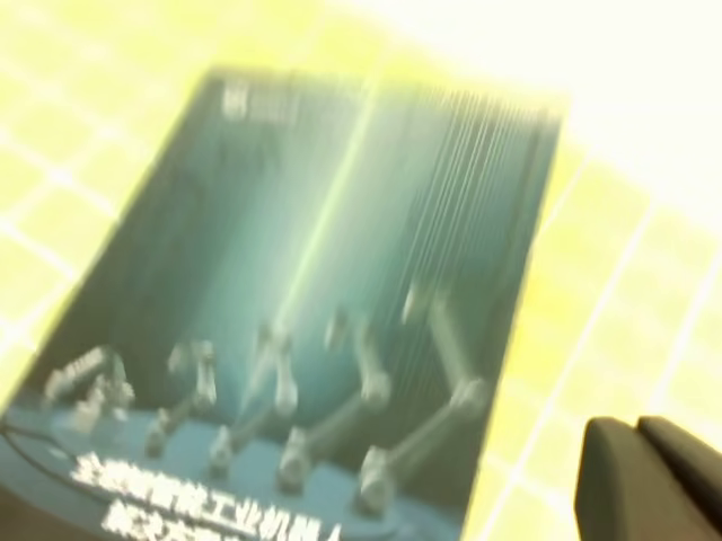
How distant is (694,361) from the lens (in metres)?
0.380

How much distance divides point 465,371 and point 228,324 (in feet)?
0.401

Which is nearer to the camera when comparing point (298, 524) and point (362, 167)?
point (298, 524)

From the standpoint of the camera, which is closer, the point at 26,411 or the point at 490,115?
the point at 26,411

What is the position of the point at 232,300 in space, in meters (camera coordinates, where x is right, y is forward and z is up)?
(-0.059, 0.347, -0.005)

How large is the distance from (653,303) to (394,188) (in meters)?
0.161

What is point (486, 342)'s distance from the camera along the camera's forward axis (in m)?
0.360

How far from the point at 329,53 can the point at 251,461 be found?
0.855 feet

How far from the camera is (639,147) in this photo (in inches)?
16.77

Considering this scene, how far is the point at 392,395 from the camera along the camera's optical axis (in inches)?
13.29

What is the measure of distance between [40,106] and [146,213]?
9.4 centimetres

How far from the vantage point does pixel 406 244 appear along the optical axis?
1.244 feet

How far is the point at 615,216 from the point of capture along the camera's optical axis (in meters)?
0.416

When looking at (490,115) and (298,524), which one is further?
(490,115)

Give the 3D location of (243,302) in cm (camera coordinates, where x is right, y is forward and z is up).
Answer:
(-5.4, 34.7, -0.6)

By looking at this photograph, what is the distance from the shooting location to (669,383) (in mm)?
371

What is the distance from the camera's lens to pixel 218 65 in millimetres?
418

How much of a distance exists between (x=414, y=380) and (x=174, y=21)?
0.270m

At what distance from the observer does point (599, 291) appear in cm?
39.0

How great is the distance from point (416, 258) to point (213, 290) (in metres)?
0.111

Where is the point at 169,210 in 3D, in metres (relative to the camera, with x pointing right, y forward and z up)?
(-0.096, 0.366, 0.043)
